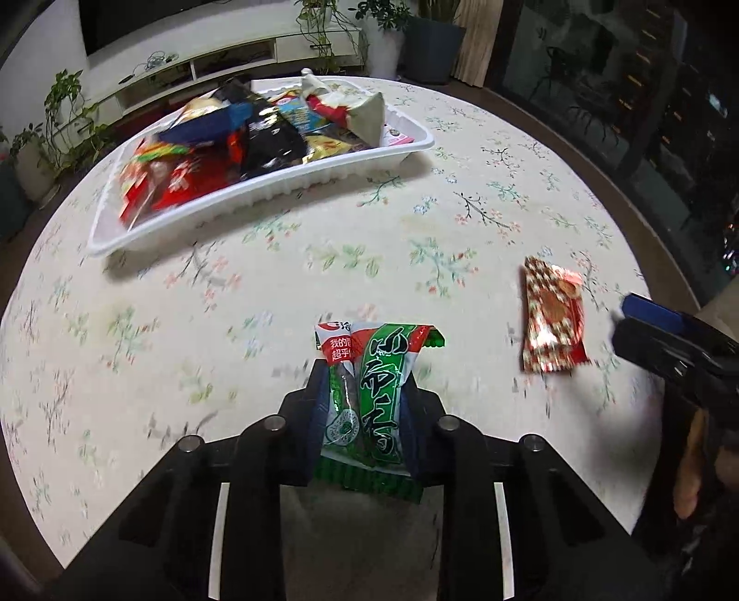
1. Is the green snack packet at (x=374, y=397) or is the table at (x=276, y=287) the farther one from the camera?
table
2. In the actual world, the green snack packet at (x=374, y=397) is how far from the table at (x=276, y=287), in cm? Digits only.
9.3
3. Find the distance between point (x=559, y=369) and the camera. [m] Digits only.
0.139
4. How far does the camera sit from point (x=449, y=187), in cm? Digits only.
22.6
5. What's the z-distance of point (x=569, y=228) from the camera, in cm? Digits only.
22.0
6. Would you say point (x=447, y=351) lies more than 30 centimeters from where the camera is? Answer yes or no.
No
